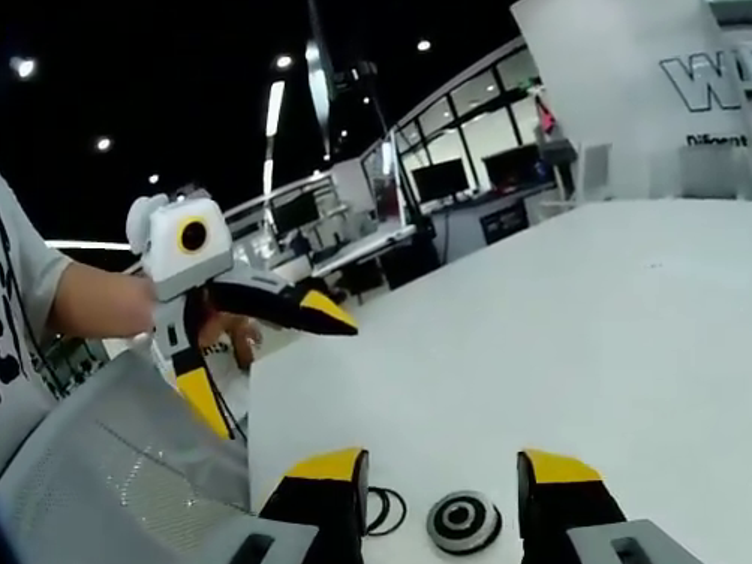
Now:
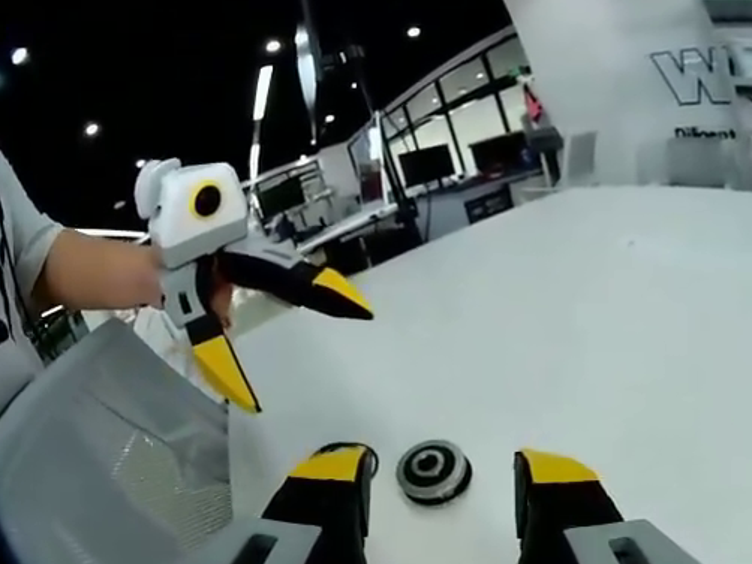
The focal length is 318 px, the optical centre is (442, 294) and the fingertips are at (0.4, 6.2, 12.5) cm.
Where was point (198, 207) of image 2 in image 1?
[185, 242]
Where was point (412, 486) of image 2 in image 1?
[443, 538]
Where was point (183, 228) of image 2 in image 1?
[172, 262]
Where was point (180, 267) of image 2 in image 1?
[171, 299]
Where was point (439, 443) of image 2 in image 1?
[469, 494]
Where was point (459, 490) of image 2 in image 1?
[489, 540]
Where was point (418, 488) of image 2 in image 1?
[449, 540]
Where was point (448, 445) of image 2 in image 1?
[478, 495]
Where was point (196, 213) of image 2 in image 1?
[184, 247]
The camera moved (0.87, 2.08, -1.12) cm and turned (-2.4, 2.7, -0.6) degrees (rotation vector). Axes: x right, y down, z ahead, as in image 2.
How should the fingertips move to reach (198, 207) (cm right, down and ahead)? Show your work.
In image 1: (185, 242)
Lens distortion: too large to triangulate
Estimated depth ≈ 16.5 cm
Right of the camera ≈ -16.9 cm
Down from the camera ≈ -6.1 cm
From the fingertips = (right, down, depth) - fingertips = (-16.9, -6.1, 16.5) - (0.4, 6.2, 12.5) = (-17.3, -12.3, 4.0) cm
Between the fingers? no
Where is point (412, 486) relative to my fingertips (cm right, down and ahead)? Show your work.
In image 1: (443, 538)
Lens distortion: too large to triangulate
Estimated depth ≈ 15.4 cm
Right of the camera ≈ -1.7 cm
Down from the camera ≈ 10.8 cm
From the fingertips = (right, down, depth) - fingertips = (-1.7, 10.8, 15.4) - (0.4, 6.2, 12.5) = (-2.1, 4.6, 2.9) cm
Between the fingers? no
